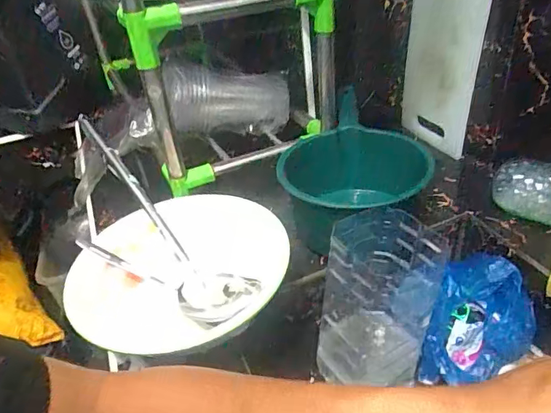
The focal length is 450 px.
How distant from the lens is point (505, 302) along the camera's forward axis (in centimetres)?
48.2

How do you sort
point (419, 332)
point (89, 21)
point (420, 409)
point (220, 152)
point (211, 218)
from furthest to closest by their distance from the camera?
point (89, 21)
point (220, 152)
point (211, 218)
point (419, 332)
point (420, 409)

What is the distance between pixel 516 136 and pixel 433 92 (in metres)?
0.170

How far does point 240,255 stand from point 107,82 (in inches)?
27.02

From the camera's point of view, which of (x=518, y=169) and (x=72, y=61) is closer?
(x=518, y=169)

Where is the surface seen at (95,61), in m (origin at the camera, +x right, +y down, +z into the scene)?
(-0.386, -0.311, 0.993)

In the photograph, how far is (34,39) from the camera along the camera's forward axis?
92.8cm

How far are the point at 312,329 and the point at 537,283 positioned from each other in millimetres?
279

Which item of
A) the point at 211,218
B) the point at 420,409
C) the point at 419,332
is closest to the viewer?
the point at 420,409

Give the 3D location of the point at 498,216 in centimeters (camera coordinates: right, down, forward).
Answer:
(29.3, 1.3, 57.3)

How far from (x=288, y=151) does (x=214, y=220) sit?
0.139 meters

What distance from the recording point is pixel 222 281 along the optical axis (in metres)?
0.496

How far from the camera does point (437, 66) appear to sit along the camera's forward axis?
71.3 cm

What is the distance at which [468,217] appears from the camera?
1.924 feet

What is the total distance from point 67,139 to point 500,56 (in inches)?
33.11

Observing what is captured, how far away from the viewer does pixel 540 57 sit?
0.540 m

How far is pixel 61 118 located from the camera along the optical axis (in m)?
0.968

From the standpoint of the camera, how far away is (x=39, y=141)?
0.989 meters

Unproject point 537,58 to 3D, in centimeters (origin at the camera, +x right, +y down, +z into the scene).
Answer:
(32.8, -18.7, 54.4)

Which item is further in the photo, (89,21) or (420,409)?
(89,21)

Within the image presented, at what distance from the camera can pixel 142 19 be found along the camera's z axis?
0.460 m

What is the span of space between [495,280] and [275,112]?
1.218ft

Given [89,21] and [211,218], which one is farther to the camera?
[89,21]
